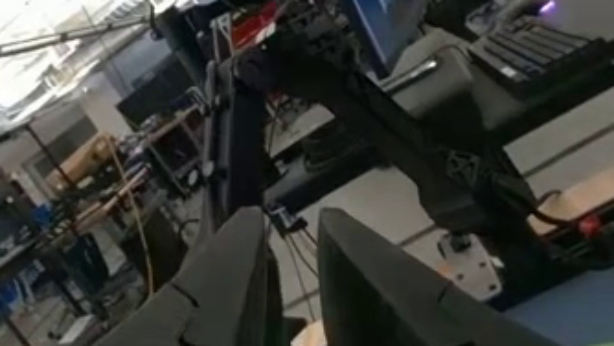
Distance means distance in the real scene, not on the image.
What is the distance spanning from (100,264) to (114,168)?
2.696 ft

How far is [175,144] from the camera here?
5.419 meters

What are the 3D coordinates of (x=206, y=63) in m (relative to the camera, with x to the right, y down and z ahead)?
(-0.195, -0.212, 1.126)

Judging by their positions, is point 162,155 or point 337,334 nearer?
point 337,334

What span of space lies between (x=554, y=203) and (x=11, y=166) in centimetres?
481.2

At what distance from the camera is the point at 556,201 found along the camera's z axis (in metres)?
0.819

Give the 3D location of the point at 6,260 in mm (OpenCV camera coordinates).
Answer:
(-2280, 667, 4326)

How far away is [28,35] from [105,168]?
1280 millimetres

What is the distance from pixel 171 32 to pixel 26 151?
423.2 cm

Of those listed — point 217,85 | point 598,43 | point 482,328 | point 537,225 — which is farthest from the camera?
point 598,43

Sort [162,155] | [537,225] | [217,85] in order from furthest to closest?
[162,155] > [537,225] > [217,85]

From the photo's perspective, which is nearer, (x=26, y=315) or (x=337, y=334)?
(x=337, y=334)

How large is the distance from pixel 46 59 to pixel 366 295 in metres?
5.343

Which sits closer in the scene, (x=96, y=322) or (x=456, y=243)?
(x=456, y=243)

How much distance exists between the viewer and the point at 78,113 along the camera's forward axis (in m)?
4.954

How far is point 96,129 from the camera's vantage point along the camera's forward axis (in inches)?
196.89

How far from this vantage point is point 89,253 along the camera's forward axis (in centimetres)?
477.2

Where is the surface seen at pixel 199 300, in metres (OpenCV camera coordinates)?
(-0.013, 0.015, 0.070)

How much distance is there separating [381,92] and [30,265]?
14.881ft

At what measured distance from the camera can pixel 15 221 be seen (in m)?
4.382

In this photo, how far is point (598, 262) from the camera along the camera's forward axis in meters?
0.664

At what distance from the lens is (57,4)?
464.3cm

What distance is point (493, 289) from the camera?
0.702 meters
